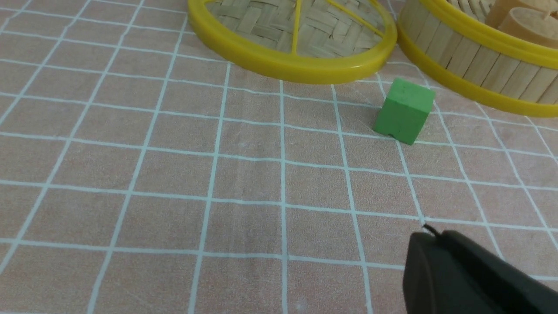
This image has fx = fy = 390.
What depth does the camera see the lid at (287, 61) at, in meters?
Around 0.346 meters.
In the actual world, the basket at (475, 65) is how far from the lid at (287, 61), in meters?
Around 0.176 meters.
Please report how much more distance separates the camera from the basket at (475, 65) than from point (69, 175). Report lengths in meters.
Around 0.124 meters.
Say how far point (69, 175) is from point (415, 31). Report lengths in meters.
Around 0.346 meters.
I'm wondering how far point (528, 194) is from point (218, 269). Report lengths in meters.
Around 0.240 meters.
Is point (218, 269) nearer the camera than point (180, 85) is? Reply YES or NO.
YES.
Estimate depth: point (415, 31). Report lengths in meters.
Around 0.408 meters.
